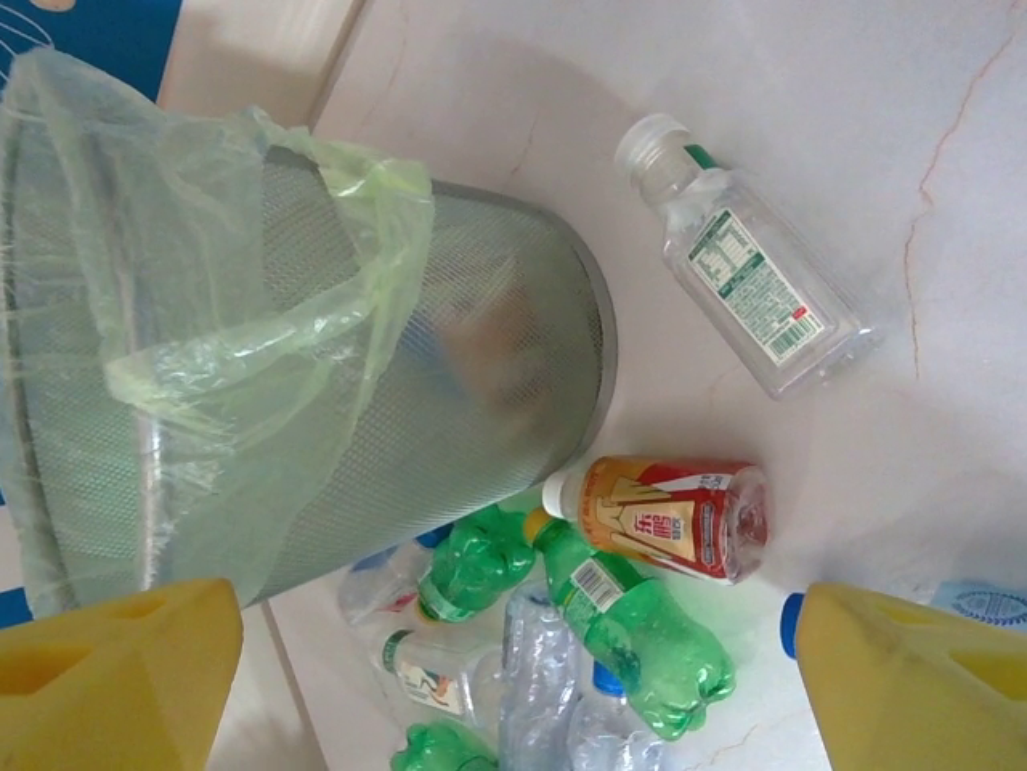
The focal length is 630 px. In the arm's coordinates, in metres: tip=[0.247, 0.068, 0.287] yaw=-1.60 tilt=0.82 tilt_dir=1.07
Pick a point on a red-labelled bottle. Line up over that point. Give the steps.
Red-labelled bottle: at (666, 519)
Going straight down, the gripper lands at: (923, 404)
Offset right in the image ≈ -0.099 m
Offset up in the image ≈ -0.064 m
Image right, in the arm's axes = (cos(yaw), sin(yaw)) = (cos(-1.60), sin(-1.60)) = (-0.029, -1.000)
Image up, in the arm's axes = (-sin(yaw), cos(yaw)) = (1.000, -0.029)
Move = offset right · image right + offset up · image up = -0.099 · (-0.029, -1.000) + (-0.064) · (1.000, -0.029) = (-0.061, 0.101) m
Target = tip + move = (0.247, 0.068) + (-0.061, 0.101) = (0.186, 0.169) m
Distance to move = √((-0.061)² + 0.101²) = 0.118 m
Lined up before moving (within 0.02 m)? 0.118 ≥ 0.02, so no
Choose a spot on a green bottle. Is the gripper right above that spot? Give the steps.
Green bottle: at (634, 619)
Going straight down, the gripper lands at: (923, 404)
Offset right in the image ≈ -0.122 m
Offset up in the image ≈ -0.131 m
Image right, in the arm's axes = (cos(yaw), sin(yaw)) = (cos(-1.60), sin(-1.60)) = (-0.029, -1.000)
Image up, in the arm's axes = (-sin(yaw), cos(yaw)) = (1.000, -0.029)
Move = offset right · image right + offset up · image up = -0.122 · (-0.029, -1.000) + (-0.131) · (1.000, -0.029) = (-0.127, 0.126) m
Target = tip + move = (0.247, 0.068) + (-0.127, 0.126) = (0.120, 0.194) m
Distance to move = √((-0.127)² + 0.126²) = 0.179 m
Lined up (within 0.02 m)? 0.179 ≥ 0.02, so no
